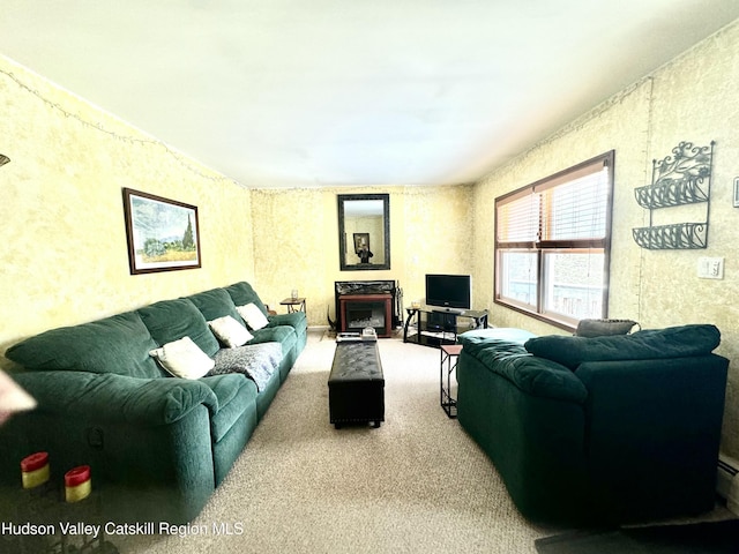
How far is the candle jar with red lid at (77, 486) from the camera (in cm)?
132.4
